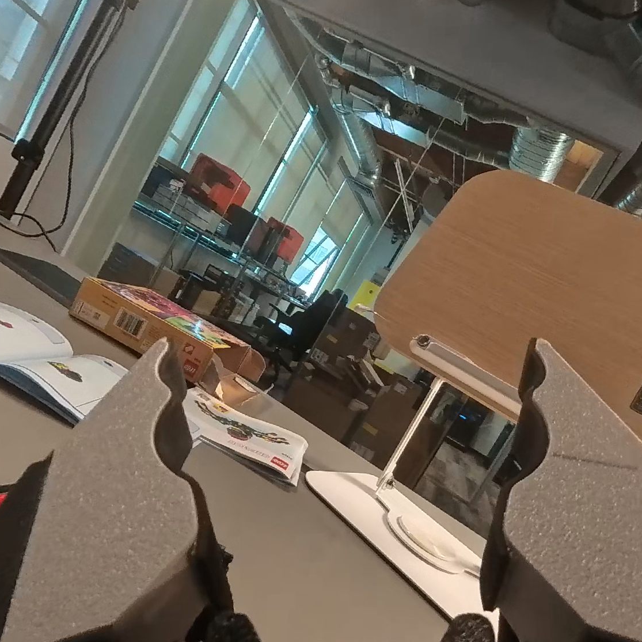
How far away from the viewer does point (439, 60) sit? 2.93 meters
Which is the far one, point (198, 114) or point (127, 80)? Point (198, 114)
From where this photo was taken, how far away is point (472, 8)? 2.90 meters
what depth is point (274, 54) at 4.99 meters
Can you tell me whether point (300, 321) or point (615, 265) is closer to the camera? Point (615, 265)
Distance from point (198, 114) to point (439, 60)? 2.42 meters
